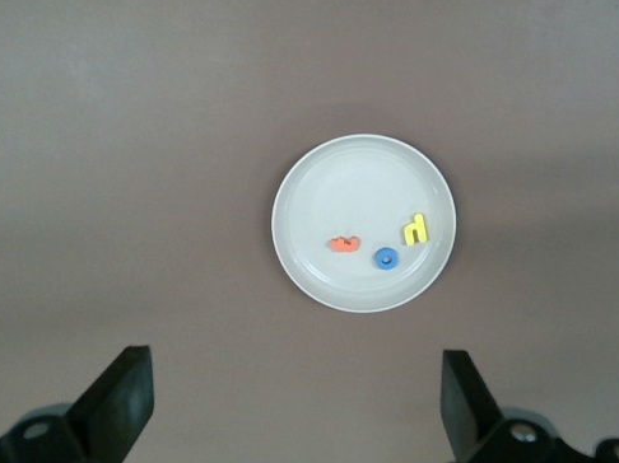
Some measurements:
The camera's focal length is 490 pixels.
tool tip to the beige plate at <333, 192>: 0.383 metres.
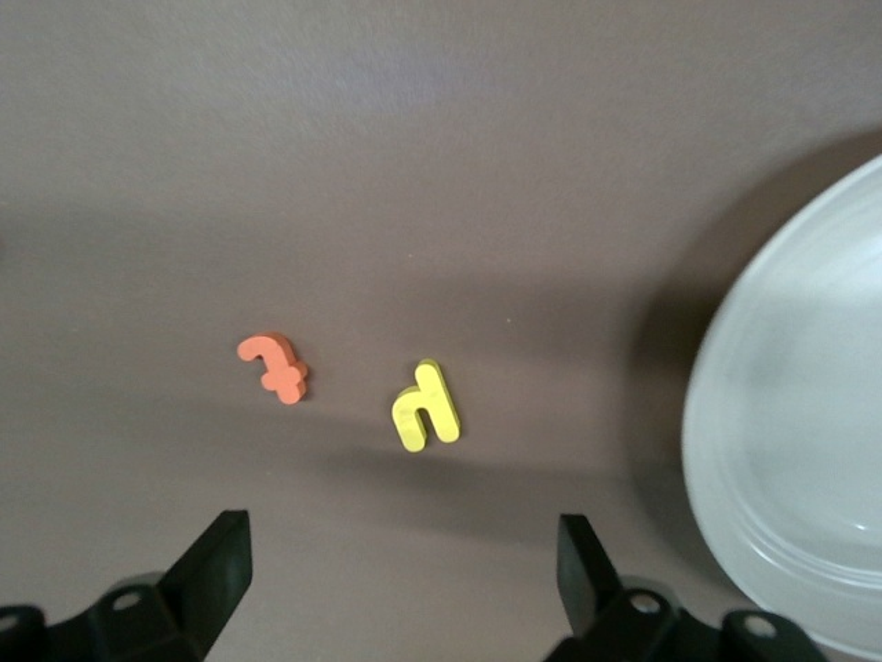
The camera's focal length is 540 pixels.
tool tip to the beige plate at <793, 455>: 0.150 metres.
